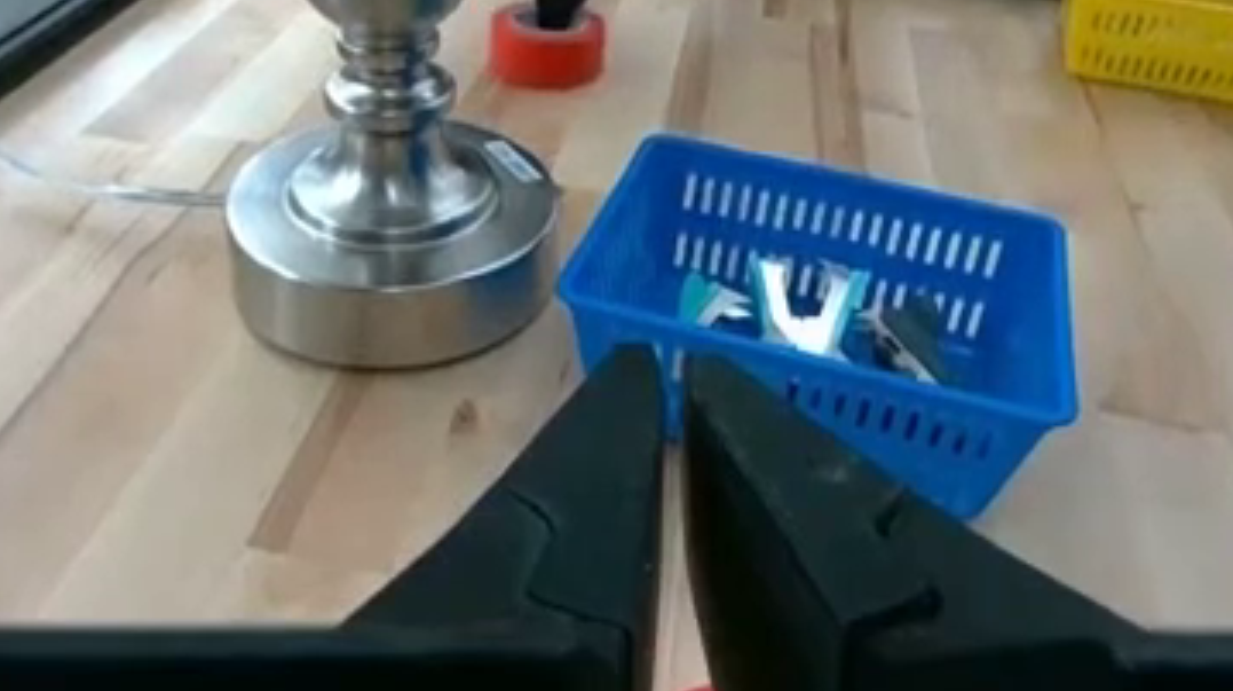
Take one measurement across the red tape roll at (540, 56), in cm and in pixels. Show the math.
Real size: about 6.1 cm
Edge pixels: (489, 46), (602, 46)
Apparent size = 602 - 489 = 113 px
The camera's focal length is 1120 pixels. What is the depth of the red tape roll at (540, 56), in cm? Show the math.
Distance from the camera = focal length * real size / apparent size = 1120 * 6.1 / 113 = 60.5 cm
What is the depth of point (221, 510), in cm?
33.4
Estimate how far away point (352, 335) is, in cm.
38.4
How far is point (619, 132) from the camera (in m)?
0.555
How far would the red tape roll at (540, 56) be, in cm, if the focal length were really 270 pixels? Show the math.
Distance from the camera = focal length * real size / apparent size = 270 * 6.1 / 113 = 14.6 cm
